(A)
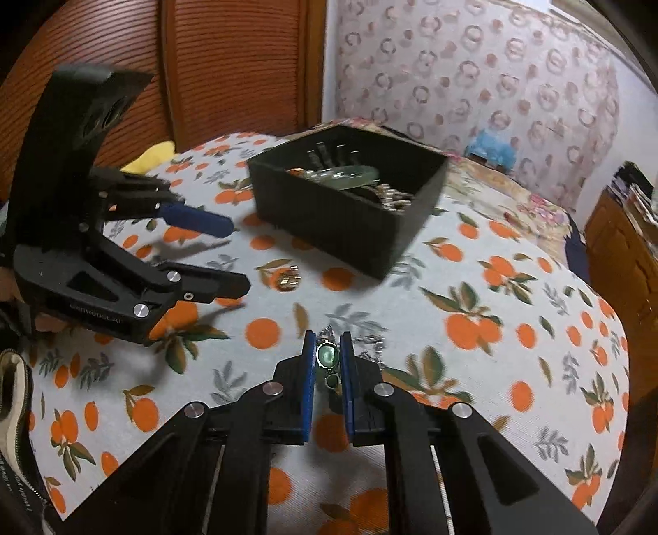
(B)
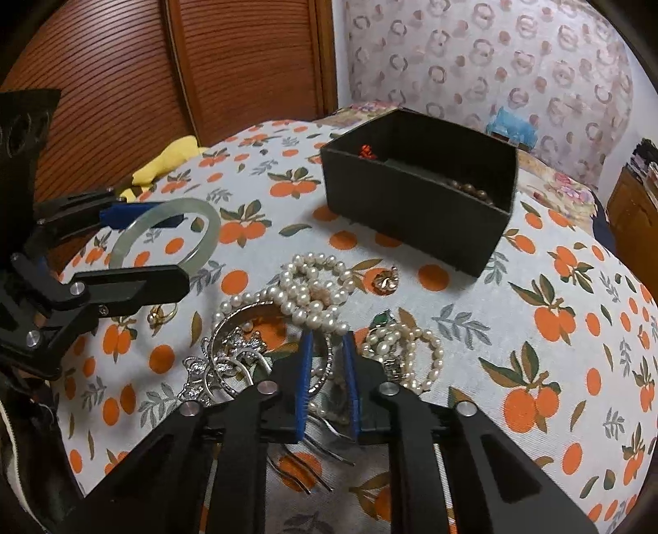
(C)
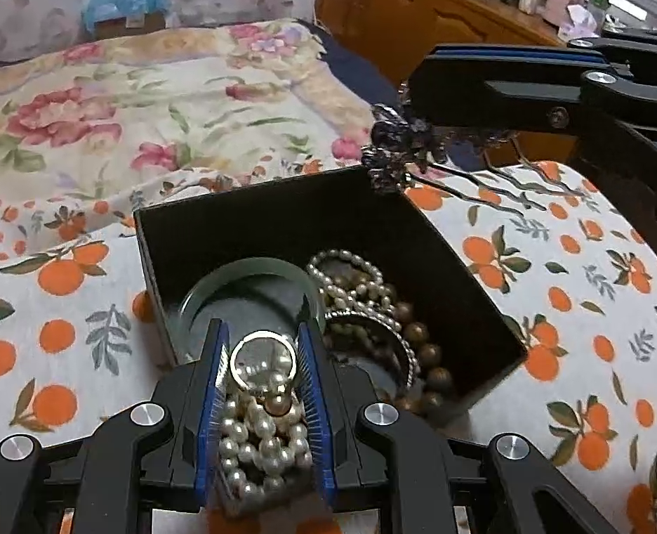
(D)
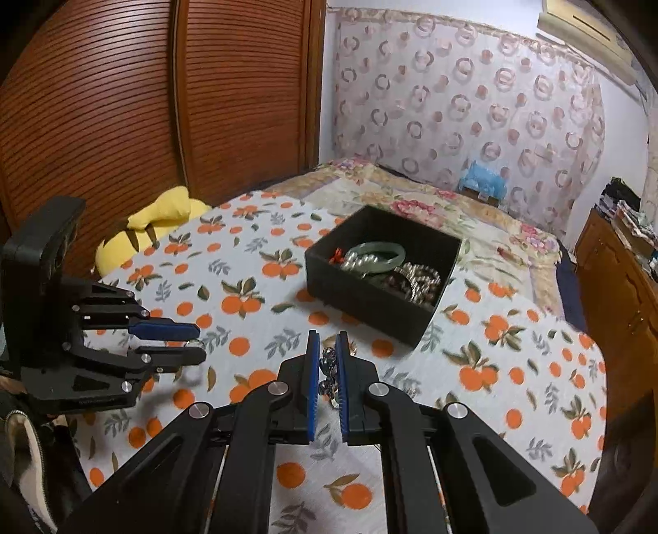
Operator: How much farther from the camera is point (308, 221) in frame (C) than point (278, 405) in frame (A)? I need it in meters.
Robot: 0.152
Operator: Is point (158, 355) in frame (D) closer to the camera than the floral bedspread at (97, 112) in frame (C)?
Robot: yep
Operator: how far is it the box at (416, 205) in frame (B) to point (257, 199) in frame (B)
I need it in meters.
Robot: 0.147
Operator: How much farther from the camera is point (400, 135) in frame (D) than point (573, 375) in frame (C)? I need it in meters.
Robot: 1.573
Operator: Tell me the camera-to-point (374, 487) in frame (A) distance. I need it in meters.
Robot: 0.089
